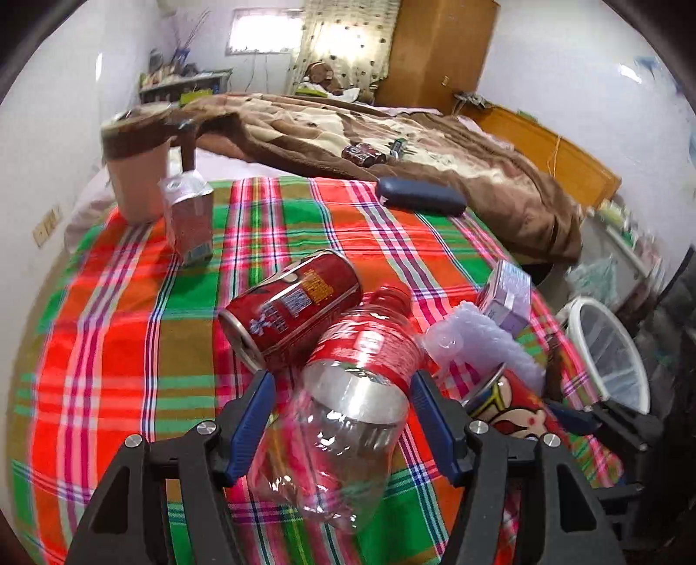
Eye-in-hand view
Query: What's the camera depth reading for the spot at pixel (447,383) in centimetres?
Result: 18.3
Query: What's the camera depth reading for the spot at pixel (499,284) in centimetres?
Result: 18.7
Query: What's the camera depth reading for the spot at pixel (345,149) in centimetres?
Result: 66.9
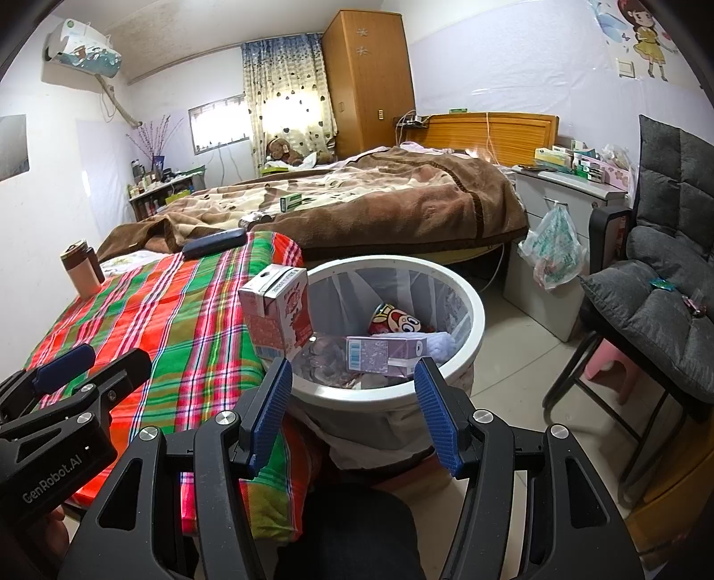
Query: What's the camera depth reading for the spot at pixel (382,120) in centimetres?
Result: 193.8
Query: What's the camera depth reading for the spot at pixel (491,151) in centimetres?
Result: 122.8
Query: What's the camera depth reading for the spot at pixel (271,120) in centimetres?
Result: 230.6
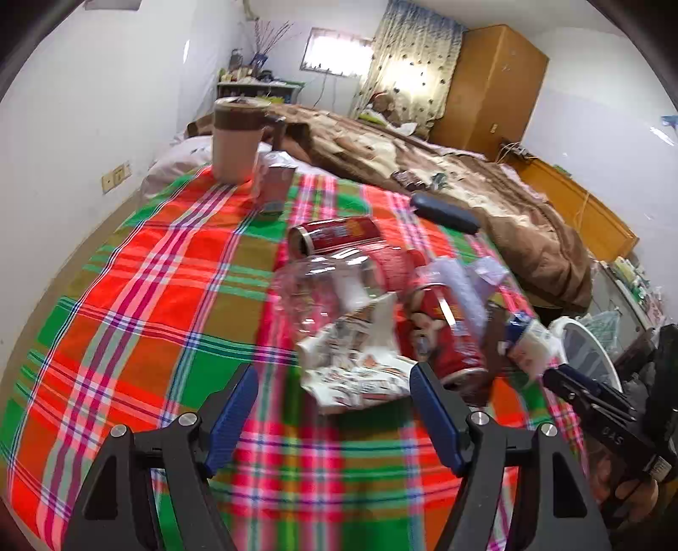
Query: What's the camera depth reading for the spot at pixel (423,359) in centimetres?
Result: 18.4
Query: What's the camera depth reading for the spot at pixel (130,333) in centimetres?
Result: 15.7
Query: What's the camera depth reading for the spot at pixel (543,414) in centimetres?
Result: 18.6
